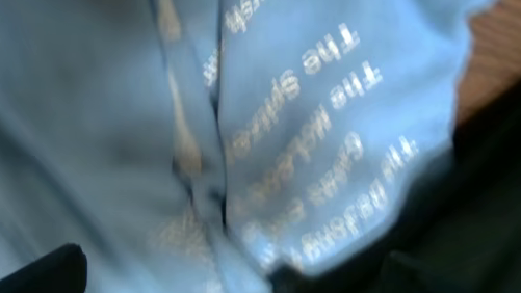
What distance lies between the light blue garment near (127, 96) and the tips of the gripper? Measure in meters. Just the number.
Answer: 0.075
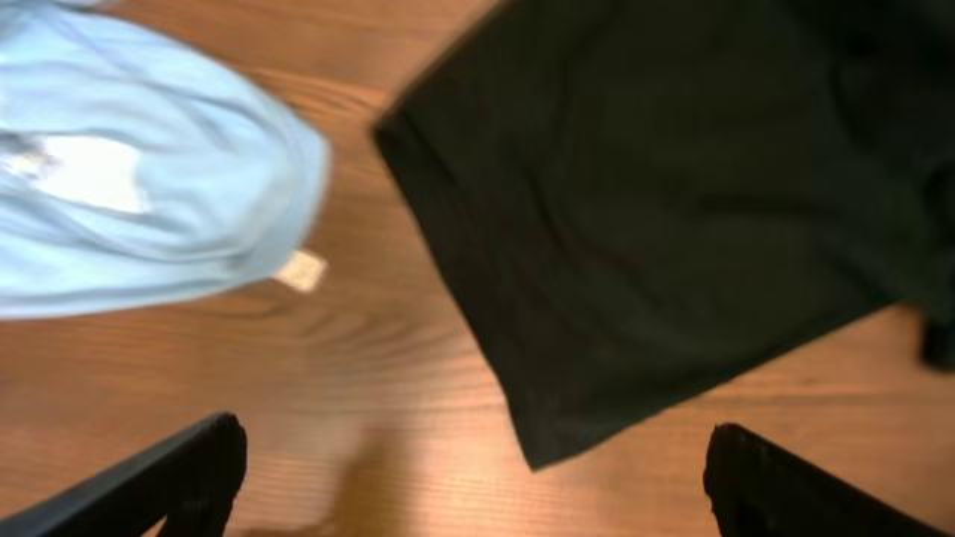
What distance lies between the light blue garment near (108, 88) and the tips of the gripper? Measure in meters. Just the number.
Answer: 0.356
